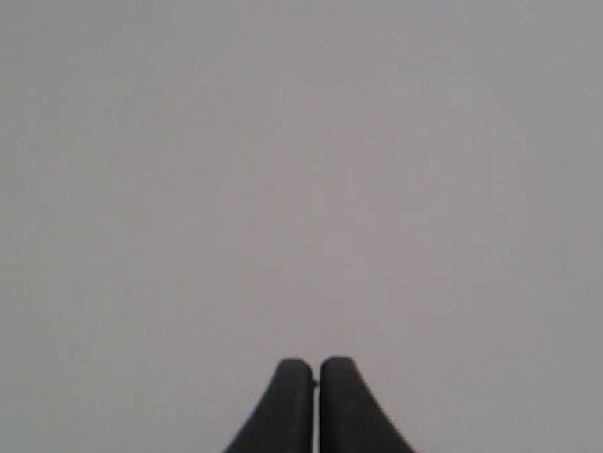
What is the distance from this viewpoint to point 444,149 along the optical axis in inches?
19.52

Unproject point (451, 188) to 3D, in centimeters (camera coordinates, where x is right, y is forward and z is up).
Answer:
(11.4, 49.1, 2.9)

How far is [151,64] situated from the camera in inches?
18.99

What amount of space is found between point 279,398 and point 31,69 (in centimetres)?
43.8

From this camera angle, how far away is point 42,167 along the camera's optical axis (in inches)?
18.19

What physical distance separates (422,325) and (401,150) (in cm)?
13.2

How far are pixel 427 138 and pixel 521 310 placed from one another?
0.147m

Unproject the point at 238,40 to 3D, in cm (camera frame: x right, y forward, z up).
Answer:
(-4.7, 49.2, 13.9)

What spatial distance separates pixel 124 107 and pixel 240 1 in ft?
0.389

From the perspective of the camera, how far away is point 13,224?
0.454 meters

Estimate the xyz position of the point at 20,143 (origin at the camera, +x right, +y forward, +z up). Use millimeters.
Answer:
(-195, 464, 58)

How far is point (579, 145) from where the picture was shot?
1.664 feet

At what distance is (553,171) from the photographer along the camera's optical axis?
0.502m

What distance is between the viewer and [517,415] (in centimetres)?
47.0

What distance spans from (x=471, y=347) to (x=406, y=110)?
18.4 centimetres

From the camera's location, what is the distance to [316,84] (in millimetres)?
494

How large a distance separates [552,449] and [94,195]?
1.226 feet

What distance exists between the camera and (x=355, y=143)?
489 millimetres
